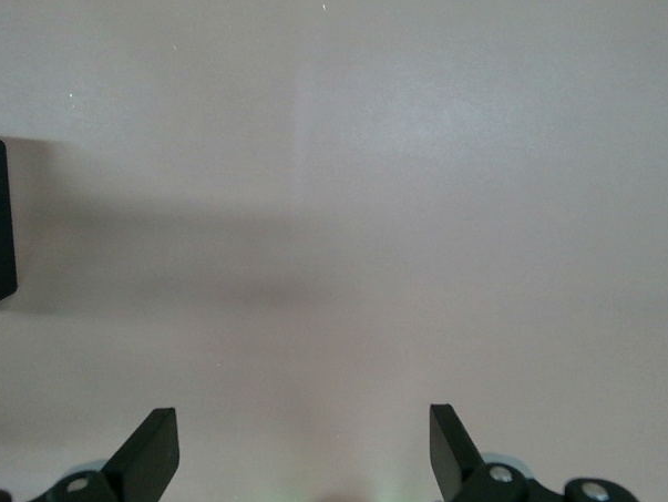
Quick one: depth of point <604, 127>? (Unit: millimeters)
I'd say 555 millimeters.

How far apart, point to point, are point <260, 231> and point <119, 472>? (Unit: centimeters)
Just about 50.2 centimeters.

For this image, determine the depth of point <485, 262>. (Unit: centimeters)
Its depth is about 60.0 centimeters.

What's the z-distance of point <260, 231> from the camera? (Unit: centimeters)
Roughly 60.5 centimeters from the viewpoint.

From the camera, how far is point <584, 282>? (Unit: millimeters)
It's roughly 599 millimeters from the lens.

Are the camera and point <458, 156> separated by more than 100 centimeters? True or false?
false

